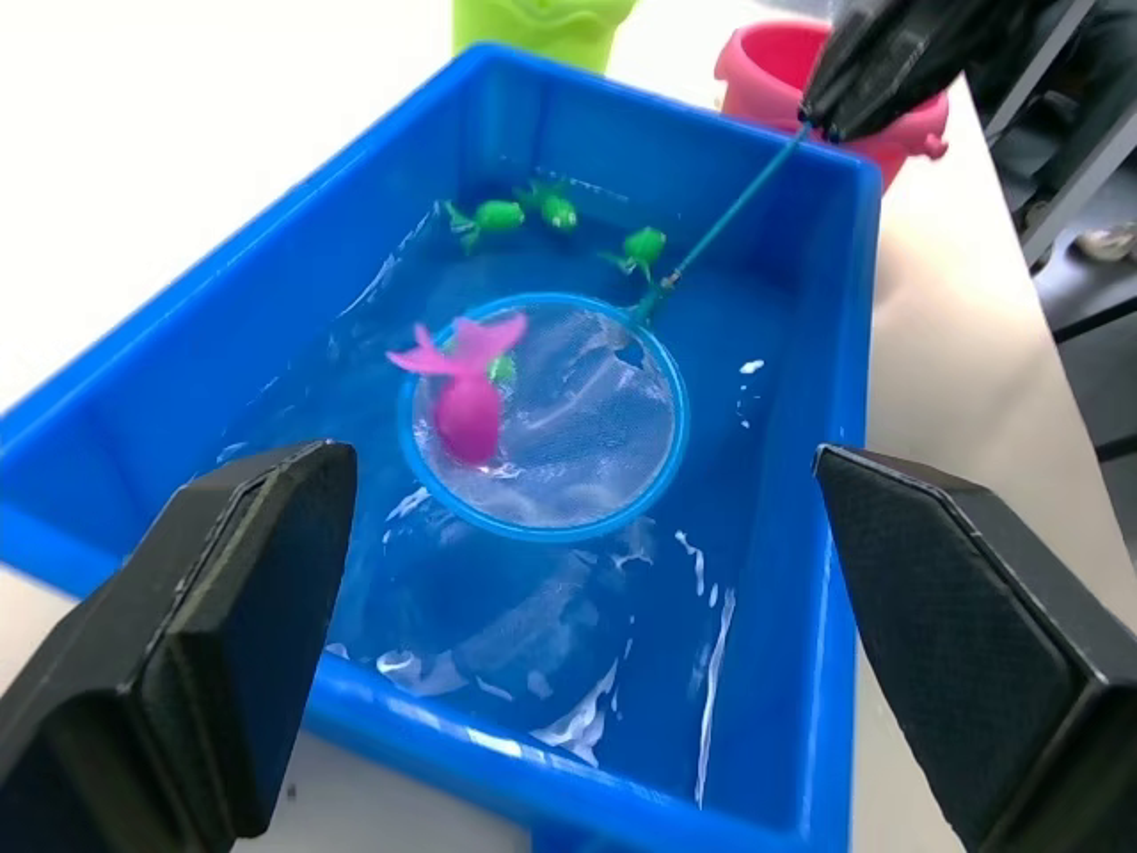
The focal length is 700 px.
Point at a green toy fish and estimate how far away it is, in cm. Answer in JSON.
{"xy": [494, 217], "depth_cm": 32.6}
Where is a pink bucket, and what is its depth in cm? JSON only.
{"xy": [784, 54], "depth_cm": 38.3}
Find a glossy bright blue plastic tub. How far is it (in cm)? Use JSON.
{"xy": [100, 445], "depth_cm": 16.8}
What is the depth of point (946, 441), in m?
0.33
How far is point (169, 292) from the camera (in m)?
0.19
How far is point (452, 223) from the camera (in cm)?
32.3
